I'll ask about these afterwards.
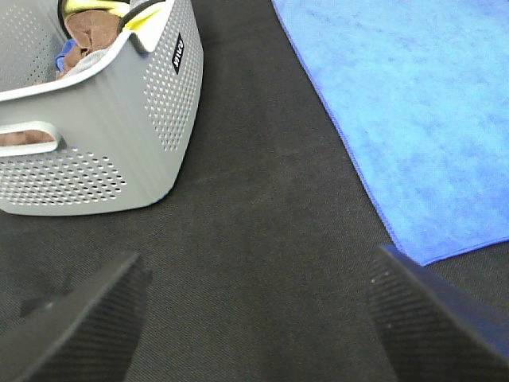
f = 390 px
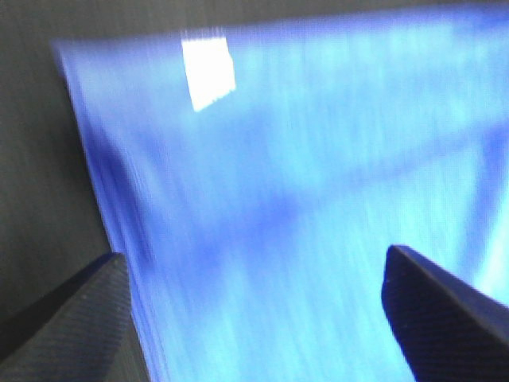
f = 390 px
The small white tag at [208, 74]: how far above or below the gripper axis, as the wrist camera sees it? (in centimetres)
4.8 cm up.
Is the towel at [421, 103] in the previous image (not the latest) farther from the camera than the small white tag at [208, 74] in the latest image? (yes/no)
Yes.
